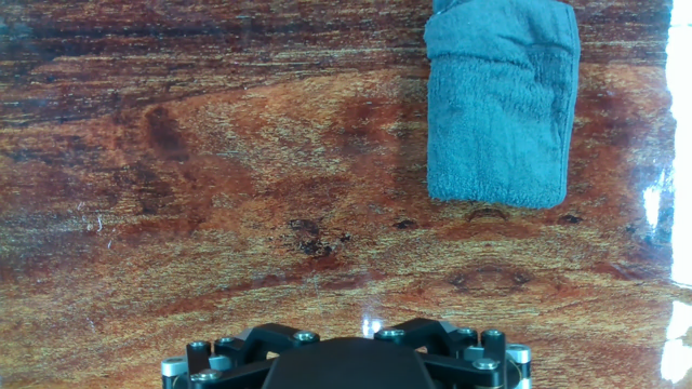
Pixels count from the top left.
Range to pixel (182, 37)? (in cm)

The camera is 44.1 cm from pixel (182, 37).

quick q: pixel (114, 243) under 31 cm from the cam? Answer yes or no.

No.

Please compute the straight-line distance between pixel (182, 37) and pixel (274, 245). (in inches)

Somewhere around 8.1 in.

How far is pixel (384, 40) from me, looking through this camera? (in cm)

Around 44.5 cm.

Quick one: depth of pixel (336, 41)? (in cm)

Estimated at 44.4 cm.

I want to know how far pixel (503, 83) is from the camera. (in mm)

The camera is 402 mm from pixel (503, 83).

